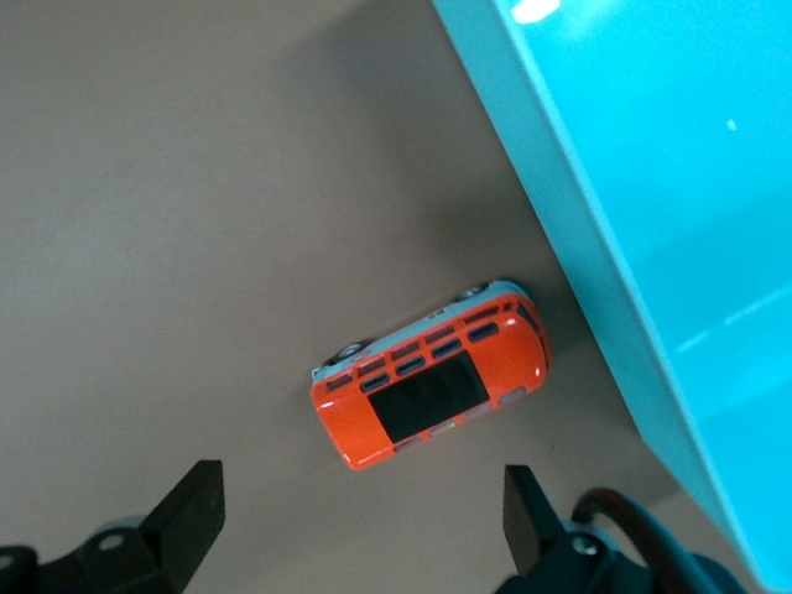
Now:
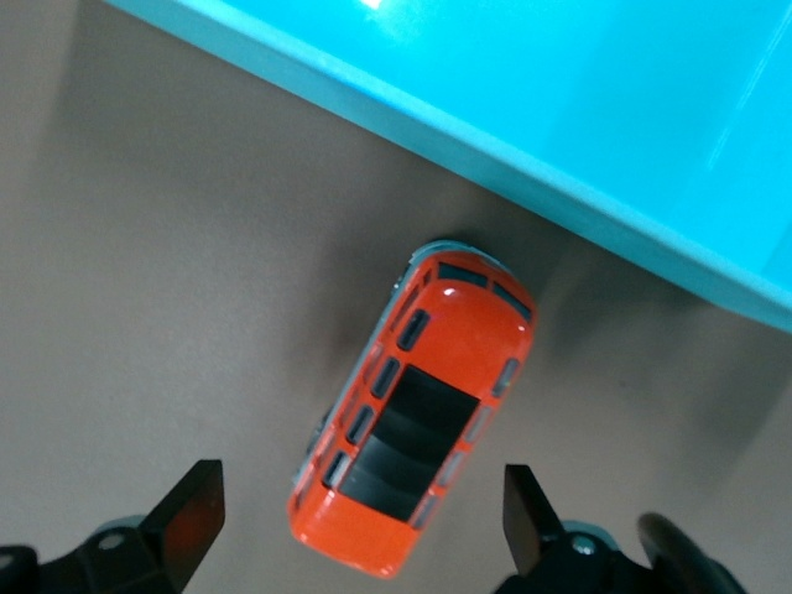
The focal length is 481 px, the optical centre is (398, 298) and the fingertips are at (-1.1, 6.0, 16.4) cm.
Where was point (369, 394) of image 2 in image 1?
[428, 351]
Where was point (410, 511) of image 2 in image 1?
[402, 437]
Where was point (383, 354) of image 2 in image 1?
[451, 333]
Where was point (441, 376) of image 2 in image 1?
[479, 370]
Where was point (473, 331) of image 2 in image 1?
[514, 355]
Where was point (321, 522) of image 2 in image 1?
[341, 405]
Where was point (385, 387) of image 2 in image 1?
[442, 354]
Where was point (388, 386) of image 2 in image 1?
[444, 355]
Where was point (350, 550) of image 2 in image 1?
[346, 435]
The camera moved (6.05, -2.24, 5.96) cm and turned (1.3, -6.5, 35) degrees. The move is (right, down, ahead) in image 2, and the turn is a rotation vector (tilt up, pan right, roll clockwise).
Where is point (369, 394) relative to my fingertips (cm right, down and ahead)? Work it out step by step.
Same point in image 1: (428, 351)
Lens distortion: small
Corrected for the turn = (428, 351) rotated by (-1.3, 6.5, -35) degrees = (509, 319)
Shift in x = 509 − 369 = 140 px
Pixels from centre = 509 − 398 = 111 px
Depth = (focal length × move right − pixels from centre × move ahead) ÷ shift = (481 × 6.05 − 111 × 5.96) ÷ 140 = (2910.05 − 661.56) ÷ 140 = 2248.49 ÷ 140 = 16.1 cm
Right of the camera = (x − centre x) × depth ÷ focal length = (369 − 398) × 16.1 ÷ 481 = -1.0 cm
Down from the camera = (y − centre y) × depth ÷ focal length = (394 − 298) × 16.1 ÷ 481 = 3.2 cm
Offset = (right, down, depth) − fingertips = (-1.0, 3.2, 16.1) − (-1.1, 6.0, 16.4) = (0.1, -2.8, -0.3) cm
Between the fingers? no
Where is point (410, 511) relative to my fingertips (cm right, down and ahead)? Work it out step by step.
Same point in image 1: (402, 437)
Lens distortion: small
Corrected for the turn = (402, 437) rotated by (-1.3, 6.5, -35) degrees = (538, 406)
Shift in x = 538 − 410 = 128 px
Pixels from centre = 538 − 398 = 140 px
Depth = (focal length × move right − pixels from centre × move ahead) ÷ shift = (481 × 6.05 − 140 × 5.96) ÷ 128 = (2910.05 − 834.4) ÷ 128 = 2075.65 ÷ 128 = 16.2 cm
Right of the camera = (x − centre x) × depth ÷ focal length = (410 − 398) × 16.2 ÷ 481 = 0.4 cm
Down from the camera = (y − centre y) × depth ÷ focal length = (511 − 298) × 16.2 ÷ 481 = 7.2 cm
Offset = (right, down, depth) − fingertips = (0.4, 7.2, 16.2) − (-1.1, 6.0, 16.4) = (1.5, 1.2, -0.2) cm
Between the fingers? maybe
